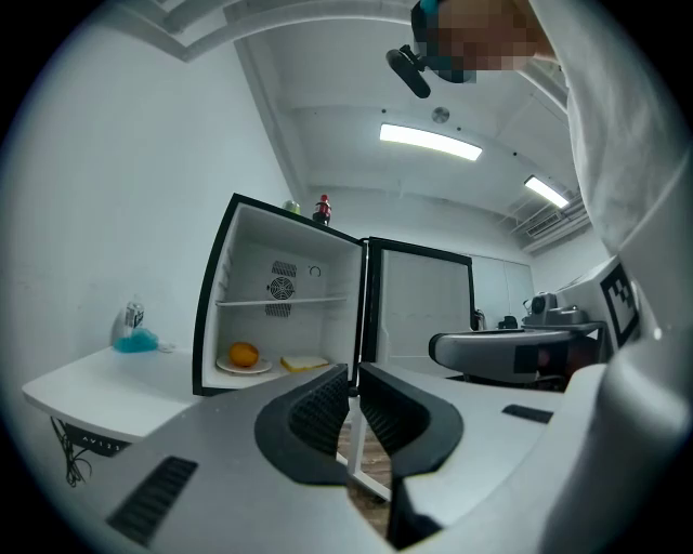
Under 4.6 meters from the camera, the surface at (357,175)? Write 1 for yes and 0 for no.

1

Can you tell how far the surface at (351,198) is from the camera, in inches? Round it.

107 inches

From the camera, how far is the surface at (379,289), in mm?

438 millimeters

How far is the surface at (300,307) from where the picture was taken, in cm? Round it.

54 centimeters

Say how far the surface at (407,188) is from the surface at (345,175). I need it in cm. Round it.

104 centimeters

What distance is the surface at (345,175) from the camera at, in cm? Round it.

236 centimeters

